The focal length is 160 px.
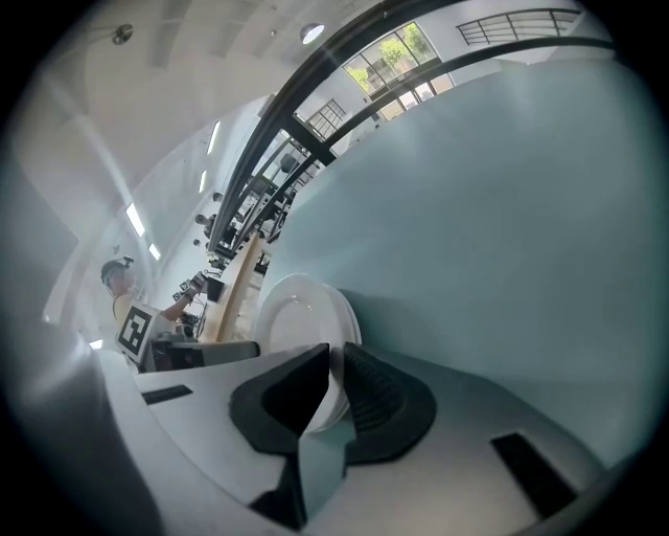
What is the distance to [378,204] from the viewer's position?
0.185 m

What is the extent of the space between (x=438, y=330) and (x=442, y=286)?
0.100 ft

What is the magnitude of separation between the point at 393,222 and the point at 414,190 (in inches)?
1.80

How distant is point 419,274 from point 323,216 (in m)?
0.210

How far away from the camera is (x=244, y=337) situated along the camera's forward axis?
217.6 centimetres

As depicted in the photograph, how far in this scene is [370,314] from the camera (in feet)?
0.431

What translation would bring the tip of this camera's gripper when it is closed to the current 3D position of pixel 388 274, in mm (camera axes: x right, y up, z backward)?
(52, 46, -29)

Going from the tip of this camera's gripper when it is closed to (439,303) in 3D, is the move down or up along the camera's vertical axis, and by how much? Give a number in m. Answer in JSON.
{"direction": "up", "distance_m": 0.028}

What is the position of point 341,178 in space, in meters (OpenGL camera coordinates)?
(0.008, 0.181, -0.300)

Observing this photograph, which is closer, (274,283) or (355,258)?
(355,258)

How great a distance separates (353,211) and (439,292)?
157 millimetres

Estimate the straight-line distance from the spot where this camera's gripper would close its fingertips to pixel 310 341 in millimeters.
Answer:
39

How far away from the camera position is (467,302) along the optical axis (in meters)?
0.083

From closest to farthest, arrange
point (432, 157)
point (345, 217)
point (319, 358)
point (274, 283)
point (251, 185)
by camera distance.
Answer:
point (319, 358) → point (432, 157) → point (345, 217) → point (274, 283) → point (251, 185)

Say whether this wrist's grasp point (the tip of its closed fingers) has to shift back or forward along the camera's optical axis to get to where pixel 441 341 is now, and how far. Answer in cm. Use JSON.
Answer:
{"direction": "back", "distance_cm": 2.2}

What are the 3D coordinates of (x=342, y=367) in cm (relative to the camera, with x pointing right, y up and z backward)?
(0.3, -7.3, -10.3)

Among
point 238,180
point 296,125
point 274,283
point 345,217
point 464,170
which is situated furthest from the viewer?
point 238,180

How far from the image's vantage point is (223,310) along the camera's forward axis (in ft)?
2.298

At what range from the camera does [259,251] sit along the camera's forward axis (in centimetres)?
86.2

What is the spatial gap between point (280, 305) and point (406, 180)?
0.672 feet

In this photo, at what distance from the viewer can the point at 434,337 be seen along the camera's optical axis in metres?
0.089

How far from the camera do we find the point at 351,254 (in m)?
0.180

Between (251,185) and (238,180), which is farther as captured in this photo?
(251,185)

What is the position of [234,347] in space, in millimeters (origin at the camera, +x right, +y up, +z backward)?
(-121, -95, -156)

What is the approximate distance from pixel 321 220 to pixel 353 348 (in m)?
0.228

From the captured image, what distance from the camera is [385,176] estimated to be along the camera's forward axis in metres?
0.200

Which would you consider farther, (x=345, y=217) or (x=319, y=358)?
(x=345, y=217)
